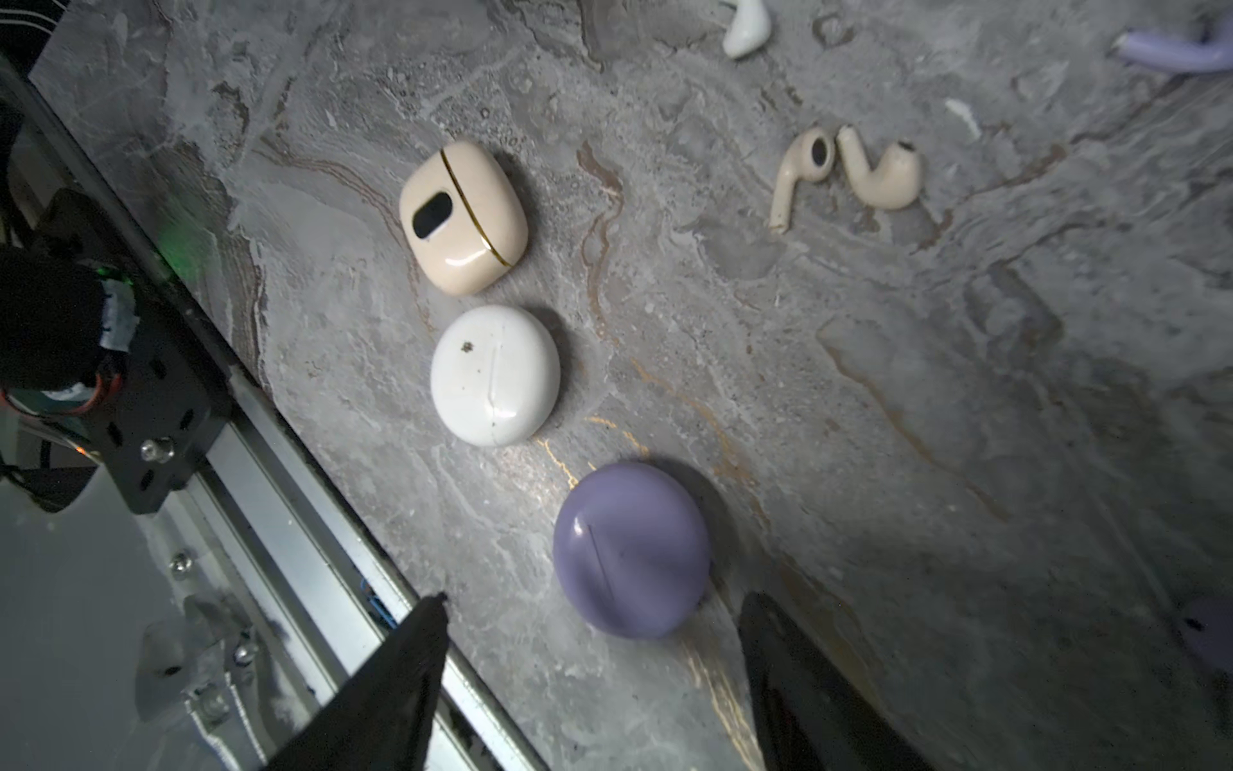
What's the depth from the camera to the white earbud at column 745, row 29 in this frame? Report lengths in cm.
roughly 14.8 centimetres
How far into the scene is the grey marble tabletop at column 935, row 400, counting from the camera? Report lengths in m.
roughly 0.128 metres
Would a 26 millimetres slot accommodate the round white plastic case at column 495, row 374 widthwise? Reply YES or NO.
NO
